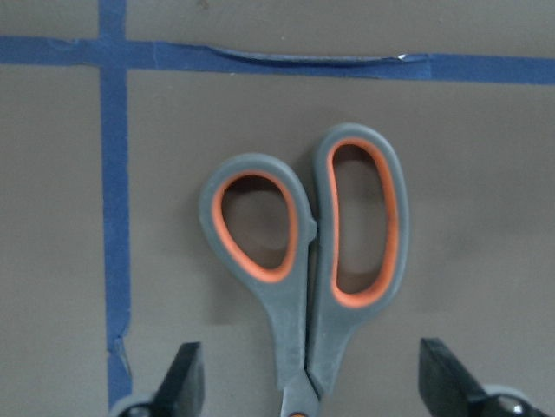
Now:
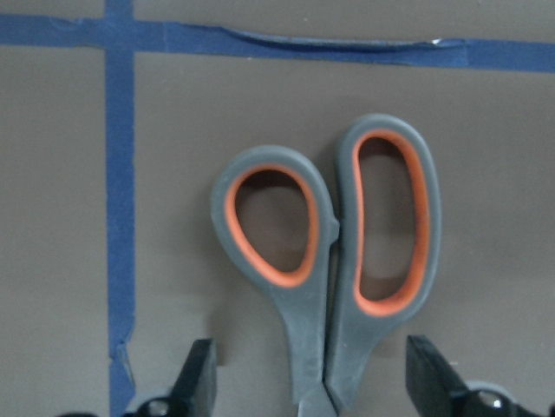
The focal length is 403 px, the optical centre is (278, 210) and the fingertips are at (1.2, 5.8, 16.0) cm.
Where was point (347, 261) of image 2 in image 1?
[324, 257]
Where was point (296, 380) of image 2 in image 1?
[280, 367]
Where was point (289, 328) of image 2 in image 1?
[272, 320]
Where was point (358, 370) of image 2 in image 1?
[337, 357]
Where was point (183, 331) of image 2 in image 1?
[176, 325]
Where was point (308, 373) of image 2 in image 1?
[291, 361]
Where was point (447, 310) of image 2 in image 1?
[418, 301]
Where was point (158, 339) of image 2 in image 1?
[152, 332]
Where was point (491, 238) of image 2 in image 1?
[455, 234]
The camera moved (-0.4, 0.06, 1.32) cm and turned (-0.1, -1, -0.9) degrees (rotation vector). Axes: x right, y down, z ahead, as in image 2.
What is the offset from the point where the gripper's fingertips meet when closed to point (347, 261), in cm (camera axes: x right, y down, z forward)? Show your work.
In image 1: (324, 257)
Lens distortion: small
Without the rotation = (324, 257) rotated by (0.1, 1, 0.9) degrees = (330, 257)
Parallax in x = 330 - 347 = -17 px
Pixels from centre = 330 - 278 = 52 px
Depth = (focal length * move right - pixels from centre * move ahead) / parallax = (403 * (-0.4) - 52 * 1.32) / (-17) = (-161.2 - 68.64) / (-17) = -229.84 / (-17) = 13.5 cm
Right of the camera = (x - centre x) * depth / focal length = (347 - 278) * 13.5 / 403 = 2.3 cm
Down from the camera = (y - centre y) * depth / focal length = (261 - 210) * 13.5 / 403 = 1.7 cm
From the fingertips = (right, down, depth) - fingertips = (2.3, 1.7, 13.5) - (1.2, 5.8, 16.0) = (1.1, -4.1, -2.5) cm
Between the fingers? no
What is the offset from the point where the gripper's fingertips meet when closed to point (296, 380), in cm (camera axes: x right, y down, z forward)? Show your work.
In image 1: (280, 367)
Lens distortion: small, but the point shifts too little to triangulate reliably
Depth ~ 14.5 cm
Right of the camera = (x - centre x) * depth / focal length = (296 - 278) * 14.5 / 403 = 0.6 cm
Down from the camera = (y - centre y) * depth / focal length = (380 - 210) * 14.5 / 403 = 6.1 cm
From the fingertips = (right, down, depth) - fingertips = (0.6, 6.1, 14.5) - (1.2, 5.8, 16.0) = (-0.6, 0.3, -1.5) cm
Between the fingers? yes
